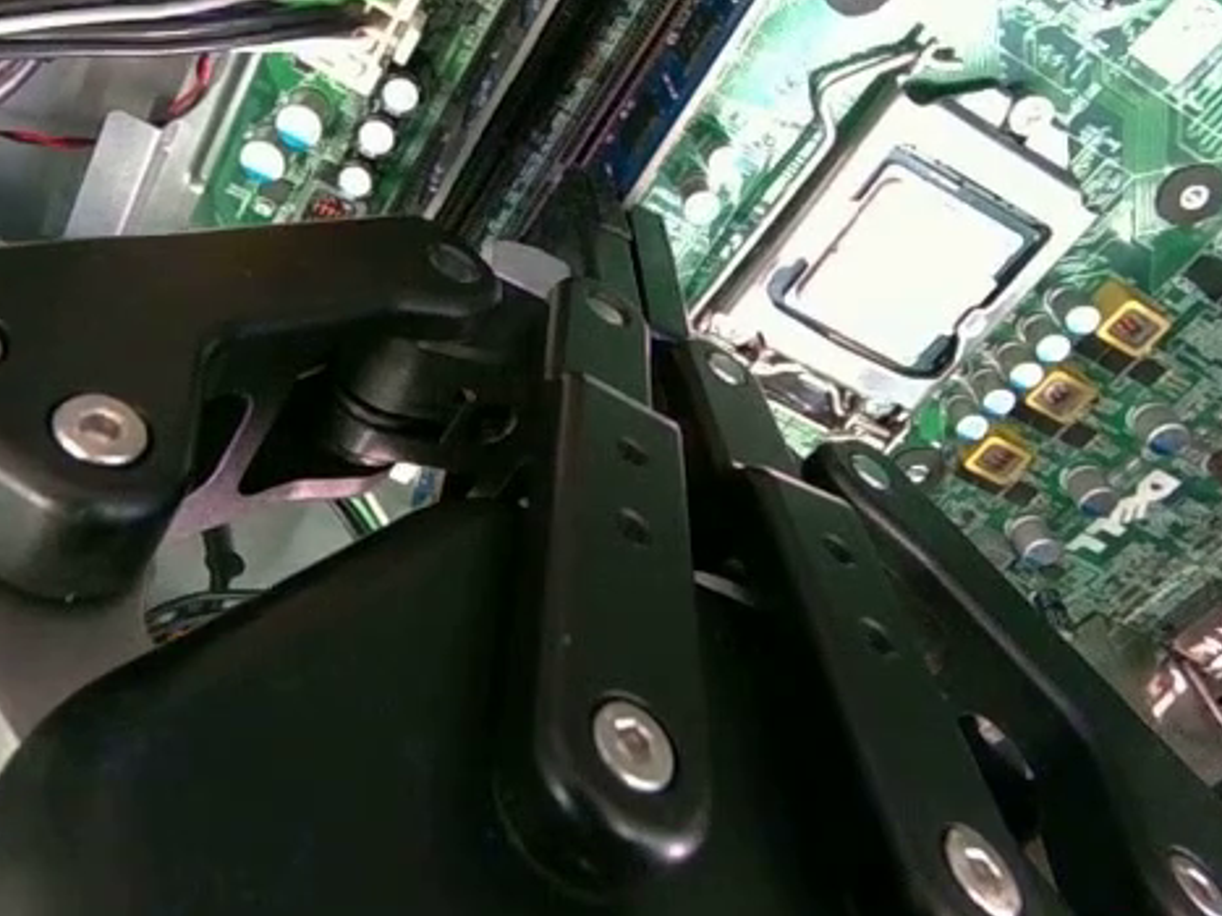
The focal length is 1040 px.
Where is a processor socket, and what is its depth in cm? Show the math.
Location: (932, 221)
Edge pixels: (809, 369), (1001, 131)
Size in the image = sqrt((1001 - 809)^2 + (369 - 131)^2) = 306 px
Actual size: about 5.5 cm
Depth = focal length * actual size / size in the image = 1040 * 5.5 / 306 = 18.7 cm
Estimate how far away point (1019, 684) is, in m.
0.100
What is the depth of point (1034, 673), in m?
0.099
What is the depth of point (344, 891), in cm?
5.7
